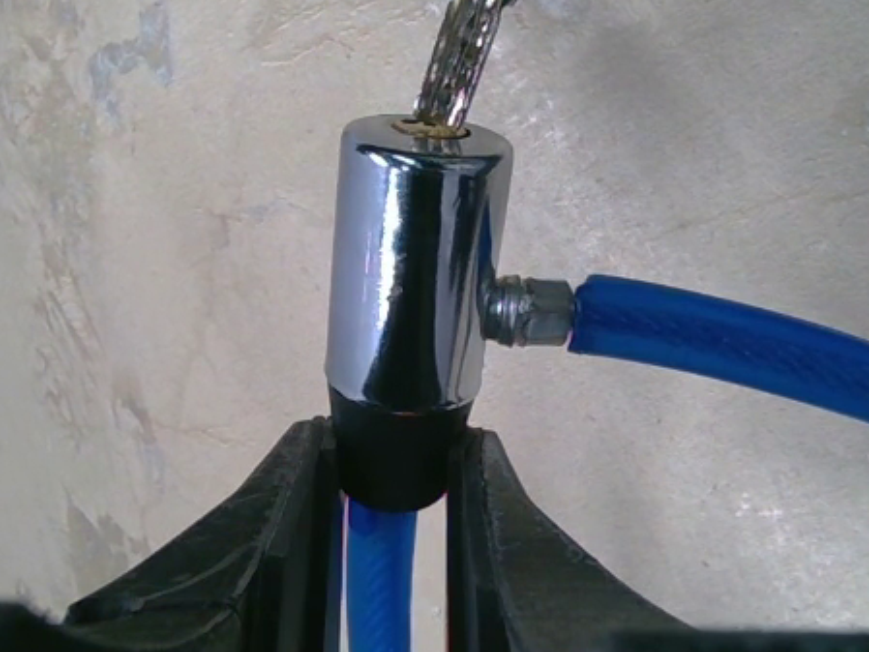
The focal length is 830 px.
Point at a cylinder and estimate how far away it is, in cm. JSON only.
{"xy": [419, 178], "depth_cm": 10.9}
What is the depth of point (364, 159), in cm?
11.2
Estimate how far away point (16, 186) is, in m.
0.386
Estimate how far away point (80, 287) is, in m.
0.369
